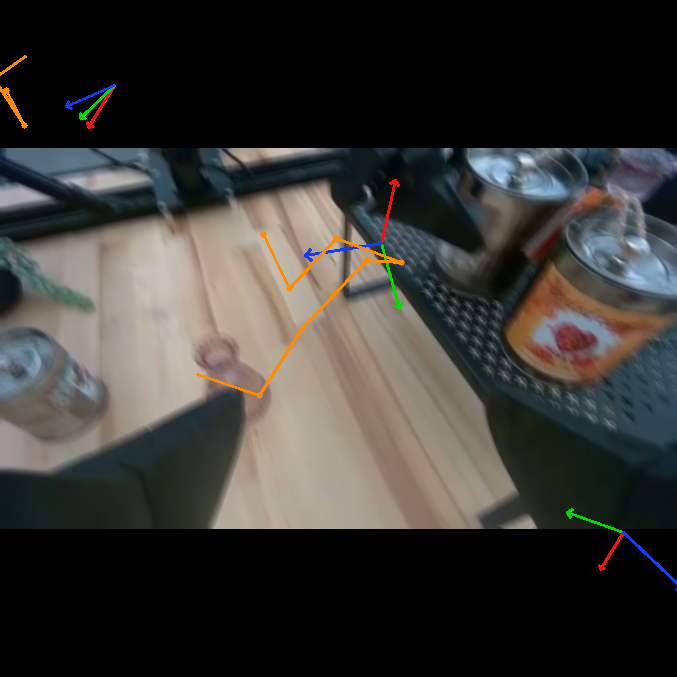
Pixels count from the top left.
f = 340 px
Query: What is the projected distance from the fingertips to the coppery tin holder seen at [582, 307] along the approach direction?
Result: The approach depth from the fingertips to the coppery tin holder seen at [582, 307] is about 8.6 cm.
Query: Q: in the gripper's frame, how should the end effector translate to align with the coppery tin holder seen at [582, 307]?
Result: Depth aside, aligning with the coppery tin holder seen at [582, 307] needs a move of 12.4 cm to the right and 0.7 cm up.
